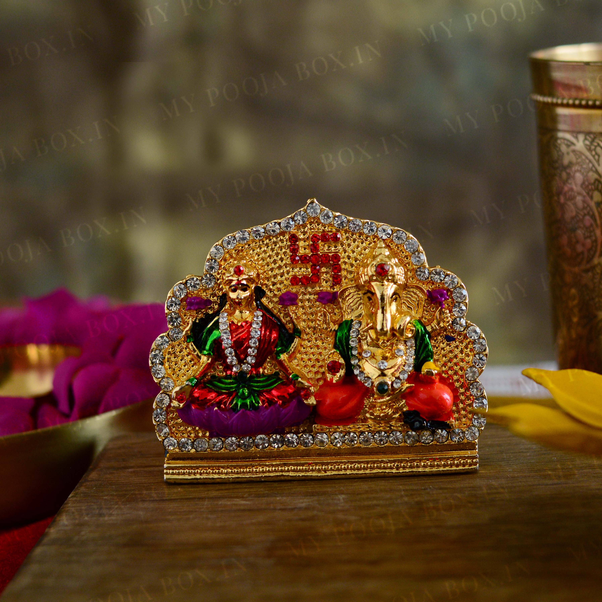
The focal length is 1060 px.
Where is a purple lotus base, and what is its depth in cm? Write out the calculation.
Location: (245, 419)
Edges: (183, 420), (309, 414)
Span in the image = sqrt((309 - 183)^2 + (420 - 414)^2) = 126 px
Actual span ≈ 2.6 cm
Depth = focal length * actual span / span in the image = 1060 * 2.6 / 126 = 21.9 cm
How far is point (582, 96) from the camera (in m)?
0.250
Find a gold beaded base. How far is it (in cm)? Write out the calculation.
Location: (318, 463)
Edges: (167, 468), (477, 458)
Span in the image = sqrt((477 - 167)^2 + (468 - 458)^2) = 310 px
Actual span ≈ 6.5 cm
Depth = focal length * actual span / span in the image = 1060 * 6.5 / 310 = 22.2 cm
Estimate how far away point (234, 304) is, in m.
0.219
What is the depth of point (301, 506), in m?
0.209
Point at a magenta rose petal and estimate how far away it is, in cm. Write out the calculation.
Location: (91, 387)
Edges: (72, 419), (106, 363)
Span in the image = sqrt((106 - 72)^2 + (419 - 363)^2) = 66 px
Actual span ≈ 1.6 cm
Depth = focal length * actual span / span in the image = 1060 * 1.6 / 66 = 25.7 cm
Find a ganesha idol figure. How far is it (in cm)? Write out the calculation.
Location: (383, 354)
Edges: (372, 251), (390, 417)
Span in the image = sqrt((390 - 372)^2 + (417 - 251)^2) = 167 px
Actual span ≈ 3.5 cm
Depth = focal length * actual span / span in the image = 1060 * 3.5 / 167 = 22.2 cm
